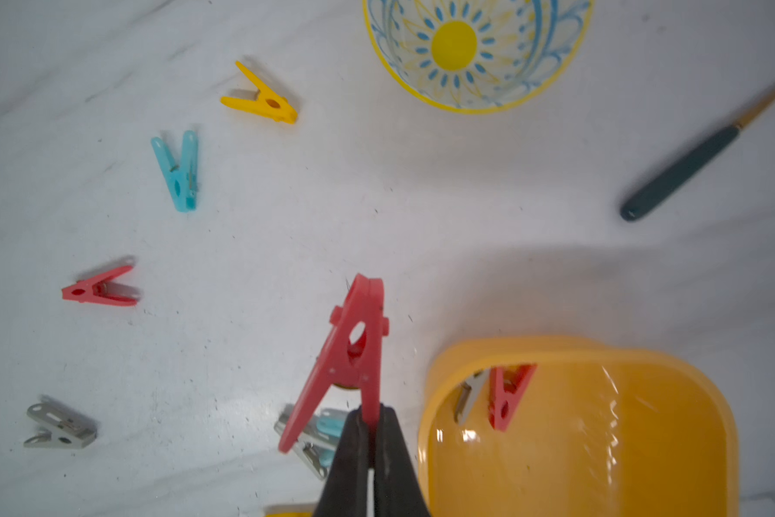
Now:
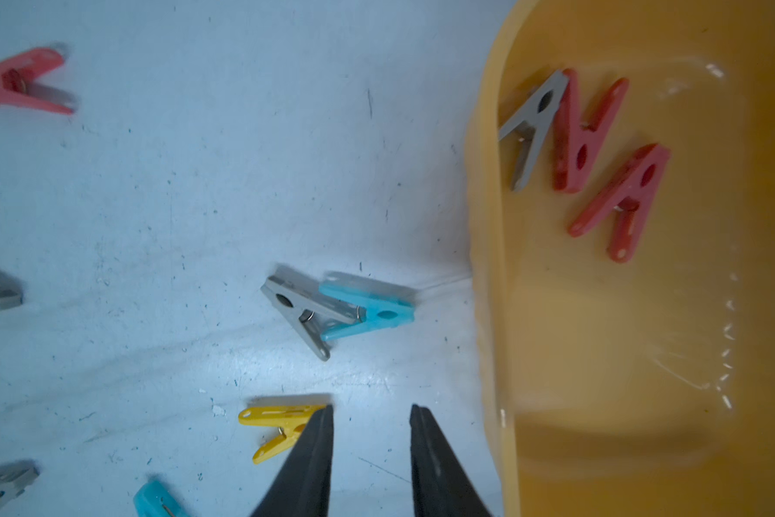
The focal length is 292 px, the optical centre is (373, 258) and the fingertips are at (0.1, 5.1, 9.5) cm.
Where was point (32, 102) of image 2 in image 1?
[110, 301]
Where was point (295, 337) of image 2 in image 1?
[300, 461]
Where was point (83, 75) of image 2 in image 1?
[145, 275]
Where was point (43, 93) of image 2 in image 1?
[117, 289]
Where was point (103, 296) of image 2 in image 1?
[156, 431]
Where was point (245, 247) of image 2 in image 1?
[262, 392]
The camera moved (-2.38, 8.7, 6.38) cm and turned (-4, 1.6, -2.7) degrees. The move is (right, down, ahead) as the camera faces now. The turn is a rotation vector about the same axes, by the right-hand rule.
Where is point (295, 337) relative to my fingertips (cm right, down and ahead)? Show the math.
In image 1: (300, 461)
Lens distortion: small, but non-square pixels can throw off triangulation
Depth ≈ 18.3 cm
Right of the camera ≈ -4.9 cm
Down from the camera ≈ 4.6 cm
Offset = (right, down, depth) − fingertips = (-4.9, 4.6, 18.3) − (0.1, 5.1, 9.5) = (-5.0, -0.5, 8.8) cm
Is that point where the fingertips would close? no
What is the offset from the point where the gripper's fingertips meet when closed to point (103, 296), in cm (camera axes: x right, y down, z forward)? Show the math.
In image 1: (156, 431)
Lens distortion: small, but non-square pixels can throw off triangulation
Depth ≈ 18.4 cm
Right of the camera = (x − centre x) × depth ÷ focal length = (103 − 373) × 18.4 ÷ 292 = -17.0 cm
Down from the camera = (y − centre y) × depth ÷ focal length = (296 − 258) × 18.4 ÷ 292 = 2.4 cm
Offset = (right, down, depth) − fingertips = (-17.0, 2.4, 18.4) − (0.1, 5.1, 9.5) = (-17.1, -2.7, 8.9) cm
Is that point where the fingertips would close? no
